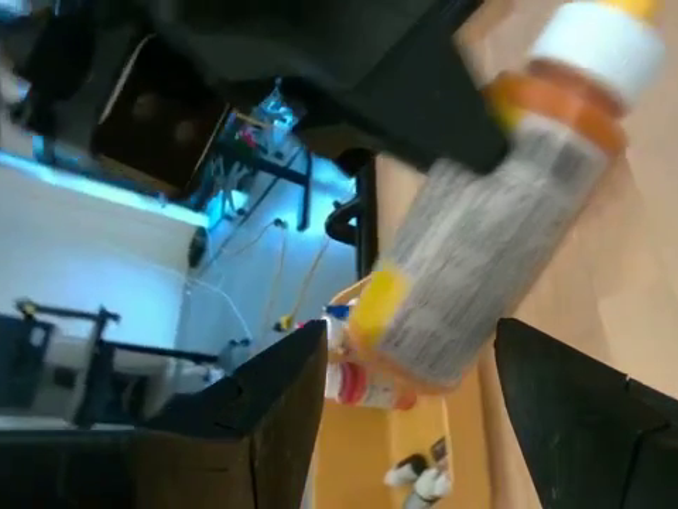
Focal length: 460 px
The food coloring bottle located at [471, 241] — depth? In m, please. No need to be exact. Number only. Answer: 0.10
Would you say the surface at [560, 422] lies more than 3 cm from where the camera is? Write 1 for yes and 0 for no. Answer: 1
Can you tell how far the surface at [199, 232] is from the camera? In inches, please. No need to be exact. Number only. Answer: 200
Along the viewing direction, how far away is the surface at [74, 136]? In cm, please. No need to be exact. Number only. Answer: 14
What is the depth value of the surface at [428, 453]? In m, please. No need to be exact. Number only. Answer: 0.38
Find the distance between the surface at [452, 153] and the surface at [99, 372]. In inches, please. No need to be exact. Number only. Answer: 141
